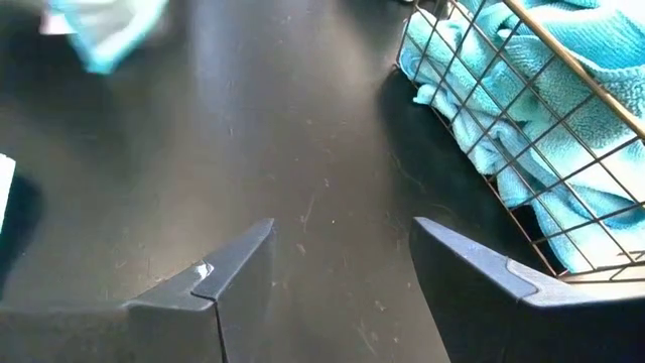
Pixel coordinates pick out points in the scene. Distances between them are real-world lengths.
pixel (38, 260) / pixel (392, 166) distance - 24 cm
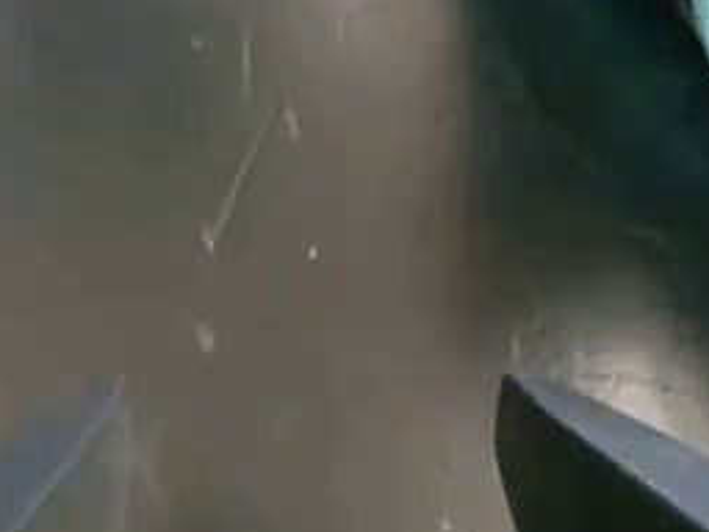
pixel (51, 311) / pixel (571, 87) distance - 14 cm
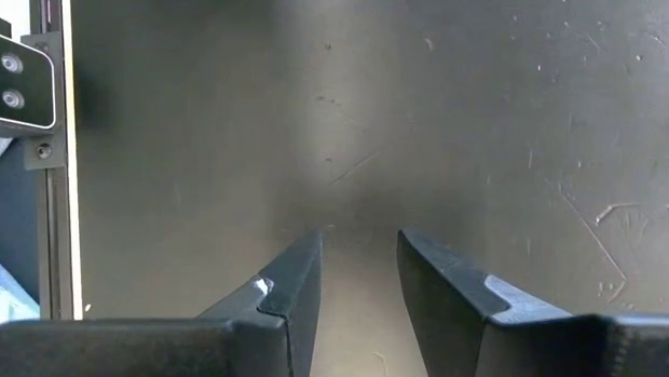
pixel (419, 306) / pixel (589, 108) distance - 16 cm
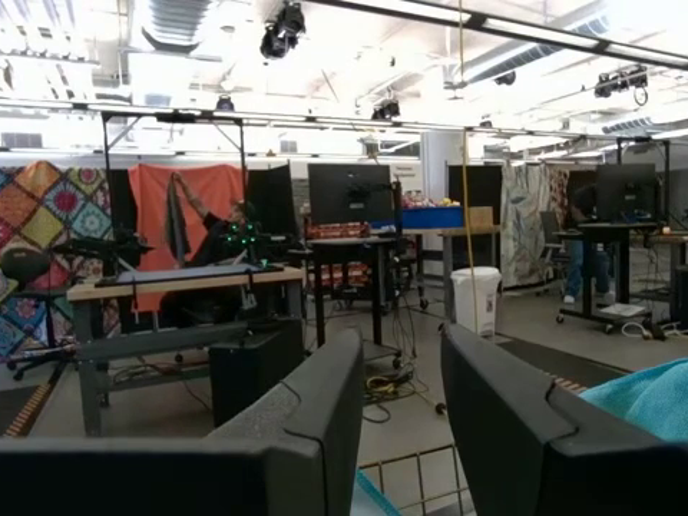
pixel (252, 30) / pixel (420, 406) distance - 364 cm
